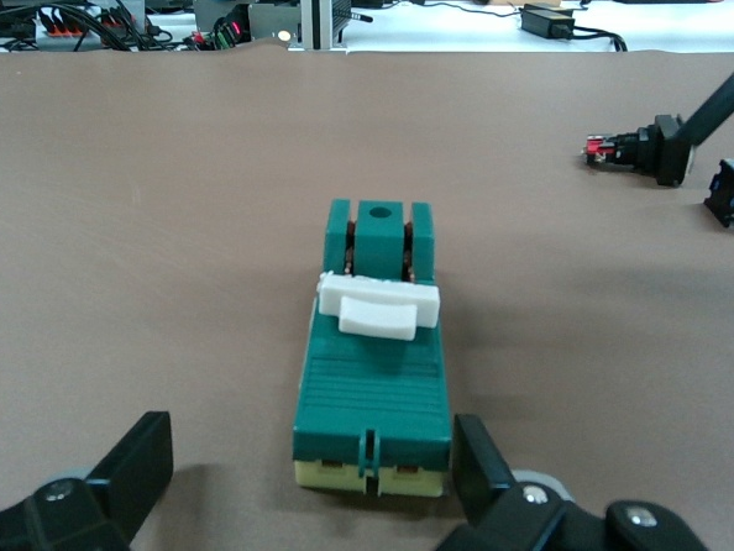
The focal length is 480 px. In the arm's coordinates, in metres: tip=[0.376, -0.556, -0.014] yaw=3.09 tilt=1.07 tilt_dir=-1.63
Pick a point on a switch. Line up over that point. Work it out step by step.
Switch: at (373, 373)
Spot straight below the gripper: (312, 440)
Offset right in the picture ≈ 0.019 m
Offset up in the picture ≈ -0.003 m
Picture right, in the arm's axes = (cos(yaw), sin(yaw)) = (cos(3.09), sin(3.09)) = (-0.999, 0.052)
Picture up, in the arm's axes = (-sin(yaw), cos(yaw)) = (-0.052, -0.999)
Move = offset right × picture right + offset up × picture up = 0.019 × (-0.999, 0.052) + (-0.003) × (-0.052, -0.999) = (-0.019, 0.004) m
Target = tip + move = (0.376, -0.556) + (-0.019, 0.004) = (0.357, -0.552) m
Distance to move = √((-0.019)² + 0.004²) = 0.019 m
Already lined up (within 0.02 m)? 0.019 < 0.02, so yes
